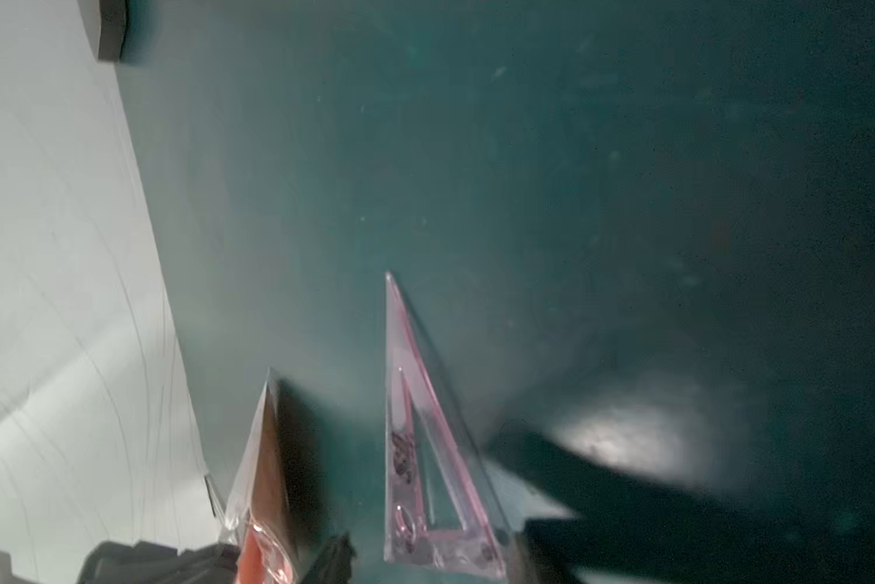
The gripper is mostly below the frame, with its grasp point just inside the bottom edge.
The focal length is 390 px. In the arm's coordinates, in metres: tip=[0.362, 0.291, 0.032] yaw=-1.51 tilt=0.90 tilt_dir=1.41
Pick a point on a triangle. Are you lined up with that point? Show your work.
Triangle: at (464, 549)
Going straight down, the gripper lands at: (471, 526)
Gap right in the picture ≈ -0.001 m
Gap up in the picture ≈ -0.008 m
Picture right, in the arm's axes = (cos(yaw), sin(yaw)) = (cos(-1.51), sin(-1.51)) = (0.061, -0.998)
Picture up, in the arm's axes = (-sin(yaw), cos(yaw)) = (0.998, 0.061)
Move = gap right · picture right + gap up · picture up = -0.001 · (0.061, -0.998) + (-0.008) · (0.998, 0.061) = (-0.008, 0.001) m
Target = tip + move = (0.362, 0.291) + (-0.008, 0.001) = (0.354, 0.292) m
Distance to move = √((-0.008)² + 0.001²) = 0.008 m
Lined up (within 0.02 m)? 0.008 < 0.02, so yes
